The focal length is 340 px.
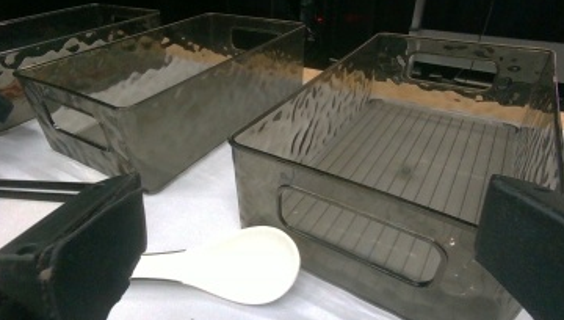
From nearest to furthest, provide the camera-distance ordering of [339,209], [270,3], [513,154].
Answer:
[339,209]
[513,154]
[270,3]

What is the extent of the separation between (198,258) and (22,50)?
31.8 centimetres

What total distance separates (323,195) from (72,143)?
239 millimetres

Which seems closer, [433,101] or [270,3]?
[433,101]

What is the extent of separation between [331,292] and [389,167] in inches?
5.32

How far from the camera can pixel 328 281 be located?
0.648 ft

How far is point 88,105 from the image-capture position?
24.2cm

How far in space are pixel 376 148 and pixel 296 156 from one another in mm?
89

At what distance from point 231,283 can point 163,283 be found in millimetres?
44

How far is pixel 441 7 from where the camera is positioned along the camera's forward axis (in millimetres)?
1631

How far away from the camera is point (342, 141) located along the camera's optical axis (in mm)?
324

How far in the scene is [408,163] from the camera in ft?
0.961

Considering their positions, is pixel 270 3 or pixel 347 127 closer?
pixel 347 127

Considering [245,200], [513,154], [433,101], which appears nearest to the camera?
[245,200]

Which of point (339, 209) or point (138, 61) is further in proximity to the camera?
point (138, 61)

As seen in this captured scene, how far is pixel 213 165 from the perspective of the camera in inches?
11.79

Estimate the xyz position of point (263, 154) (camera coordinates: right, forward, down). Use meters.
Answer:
(-0.009, 0.173, -0.003)

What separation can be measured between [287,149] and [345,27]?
190.8cm

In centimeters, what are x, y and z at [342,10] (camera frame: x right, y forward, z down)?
(33.6, 192.6, -83.7)

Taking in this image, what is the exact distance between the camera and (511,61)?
0.317 m

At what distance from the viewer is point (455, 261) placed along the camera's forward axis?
0.143m

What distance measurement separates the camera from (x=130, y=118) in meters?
0.228

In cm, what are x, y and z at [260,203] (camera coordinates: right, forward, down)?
(-1.2, 19.3, 2.5)
